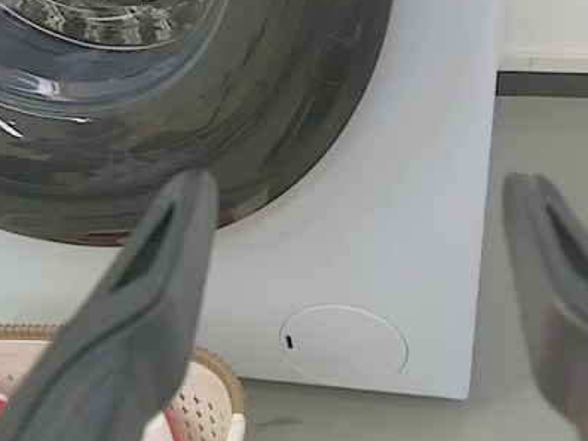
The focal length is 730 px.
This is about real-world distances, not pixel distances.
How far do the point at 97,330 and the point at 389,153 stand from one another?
432 millimetres

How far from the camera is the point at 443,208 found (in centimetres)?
52.8

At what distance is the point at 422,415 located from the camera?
697 mm

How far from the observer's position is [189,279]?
0.322 ft

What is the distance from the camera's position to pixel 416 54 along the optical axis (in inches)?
17.79

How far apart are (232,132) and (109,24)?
139 millimetres

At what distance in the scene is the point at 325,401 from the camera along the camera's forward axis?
2.366ft

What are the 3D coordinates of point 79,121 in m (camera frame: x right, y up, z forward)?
(-0.153, 0.072, 0.527)

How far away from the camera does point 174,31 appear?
508mm

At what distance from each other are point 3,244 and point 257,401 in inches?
10.76

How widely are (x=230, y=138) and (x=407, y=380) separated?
307mm

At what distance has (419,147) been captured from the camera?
49.8 centimetres

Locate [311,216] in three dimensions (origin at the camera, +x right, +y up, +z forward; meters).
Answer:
(0.012, 0.005, 0.558)

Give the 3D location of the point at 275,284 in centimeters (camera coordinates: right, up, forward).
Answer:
(-1.6, -5.1, 61.4)

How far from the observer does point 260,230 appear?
1.897 feet

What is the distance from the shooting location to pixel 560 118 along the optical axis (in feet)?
3.474
